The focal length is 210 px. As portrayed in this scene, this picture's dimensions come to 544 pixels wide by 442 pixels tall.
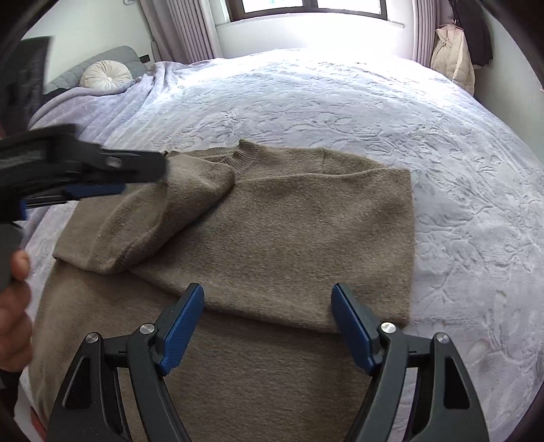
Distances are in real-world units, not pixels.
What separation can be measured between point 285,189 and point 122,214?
181 mm

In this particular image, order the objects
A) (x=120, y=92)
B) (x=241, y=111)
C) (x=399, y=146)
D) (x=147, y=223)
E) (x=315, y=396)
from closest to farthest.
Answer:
(x=315, y=396)
(x=147, y=223)
(x=399, y=146)
(x=241, y=111)
(x=120, y=92)

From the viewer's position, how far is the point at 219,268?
15.2 cm

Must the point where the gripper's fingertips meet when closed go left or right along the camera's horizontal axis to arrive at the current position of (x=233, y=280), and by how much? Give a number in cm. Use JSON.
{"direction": "left", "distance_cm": 2.4}

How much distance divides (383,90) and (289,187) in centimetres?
37.8

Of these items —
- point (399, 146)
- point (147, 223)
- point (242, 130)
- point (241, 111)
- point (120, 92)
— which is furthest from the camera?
point (120, 92)

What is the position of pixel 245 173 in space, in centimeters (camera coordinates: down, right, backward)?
(-6.5, -2.4, -22.4)

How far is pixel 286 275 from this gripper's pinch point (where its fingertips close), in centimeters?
1.7

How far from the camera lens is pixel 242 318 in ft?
0.42

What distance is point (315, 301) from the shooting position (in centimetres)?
12.2

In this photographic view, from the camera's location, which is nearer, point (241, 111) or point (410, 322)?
point (410, 322)

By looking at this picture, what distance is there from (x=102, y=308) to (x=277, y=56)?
115.8cm

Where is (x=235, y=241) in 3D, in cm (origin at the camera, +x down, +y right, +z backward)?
(0.8, -2.5, -16.3)

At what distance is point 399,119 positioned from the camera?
0.791 ft

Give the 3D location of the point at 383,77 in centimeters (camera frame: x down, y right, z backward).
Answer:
(-43.6, 32.9, -39.9)

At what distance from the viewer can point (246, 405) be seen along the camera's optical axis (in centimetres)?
9.1

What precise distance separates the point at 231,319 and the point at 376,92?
0.46m

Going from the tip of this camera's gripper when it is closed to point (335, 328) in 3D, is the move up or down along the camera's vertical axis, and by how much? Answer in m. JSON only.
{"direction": "down", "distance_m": 0.019}

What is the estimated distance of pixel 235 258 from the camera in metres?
0.15

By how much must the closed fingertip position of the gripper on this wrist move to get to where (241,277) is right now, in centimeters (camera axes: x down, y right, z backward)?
(-0.5, -1.9, -1.5)

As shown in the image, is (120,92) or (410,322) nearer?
(410,322)

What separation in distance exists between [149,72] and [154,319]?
55.18 inches

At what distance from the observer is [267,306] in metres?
0.12

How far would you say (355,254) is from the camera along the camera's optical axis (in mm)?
137

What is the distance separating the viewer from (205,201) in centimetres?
17.4

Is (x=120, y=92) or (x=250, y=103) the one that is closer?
(x=250, y=103)
